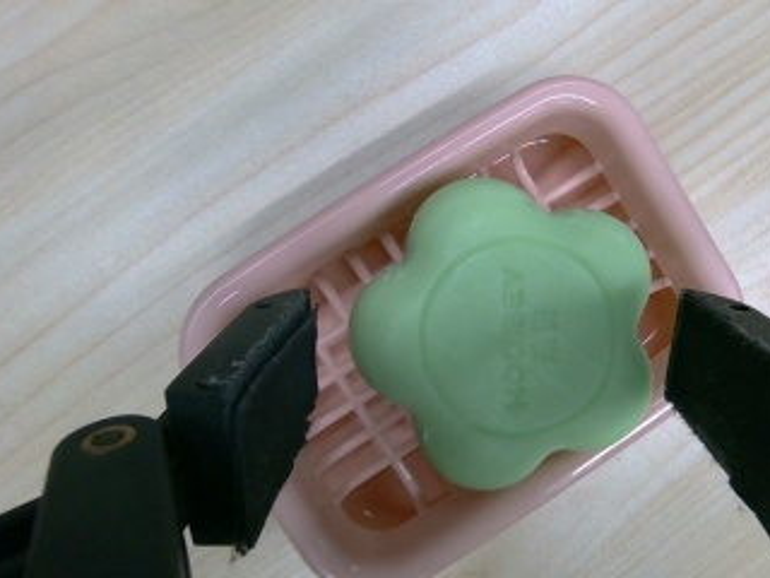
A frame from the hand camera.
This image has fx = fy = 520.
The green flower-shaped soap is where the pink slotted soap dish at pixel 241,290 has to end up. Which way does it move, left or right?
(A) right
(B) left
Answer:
(A) right
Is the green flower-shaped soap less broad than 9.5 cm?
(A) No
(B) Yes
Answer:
(B) Yes
